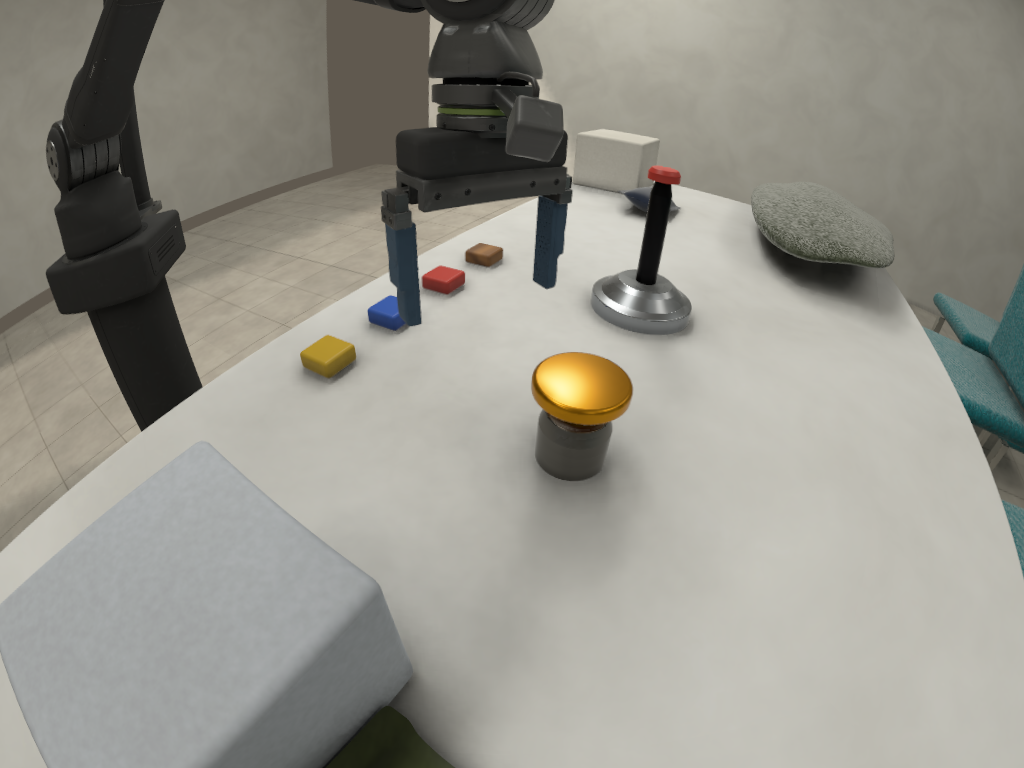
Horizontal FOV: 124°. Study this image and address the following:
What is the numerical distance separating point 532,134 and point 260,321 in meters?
2.174

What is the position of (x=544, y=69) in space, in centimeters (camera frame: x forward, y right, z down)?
(328.2, 26.8, -259.1)

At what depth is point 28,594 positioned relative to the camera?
0.443ft

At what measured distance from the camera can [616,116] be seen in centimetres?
326.0

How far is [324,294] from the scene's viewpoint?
2.225 meters

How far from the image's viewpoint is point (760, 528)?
36.4 cm

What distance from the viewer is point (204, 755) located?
4.34 inches

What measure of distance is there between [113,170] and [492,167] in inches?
28.20

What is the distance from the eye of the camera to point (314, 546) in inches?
7.70

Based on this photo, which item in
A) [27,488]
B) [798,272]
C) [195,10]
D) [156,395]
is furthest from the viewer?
[195,10]

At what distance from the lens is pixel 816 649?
0.876 ft

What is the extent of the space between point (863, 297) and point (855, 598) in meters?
0.803

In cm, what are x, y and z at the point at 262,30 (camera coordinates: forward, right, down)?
(326.1, -245.9, -348.5)

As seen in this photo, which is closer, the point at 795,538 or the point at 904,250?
the point at 795,538

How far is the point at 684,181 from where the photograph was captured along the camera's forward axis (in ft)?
10.827

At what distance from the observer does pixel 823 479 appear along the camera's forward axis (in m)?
0.409

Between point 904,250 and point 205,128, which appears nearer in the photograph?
point 904,250

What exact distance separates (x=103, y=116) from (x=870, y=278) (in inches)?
61.55

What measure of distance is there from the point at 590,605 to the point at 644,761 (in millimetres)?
121

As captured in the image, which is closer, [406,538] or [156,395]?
[406,538]

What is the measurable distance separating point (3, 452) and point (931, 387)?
9.675 feet

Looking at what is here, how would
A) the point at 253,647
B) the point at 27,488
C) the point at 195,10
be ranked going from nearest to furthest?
the point at 253,647, the point at 27,488, the point at 195,10

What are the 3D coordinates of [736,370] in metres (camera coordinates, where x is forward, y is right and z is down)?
(0.560, 0.289, -0.017)
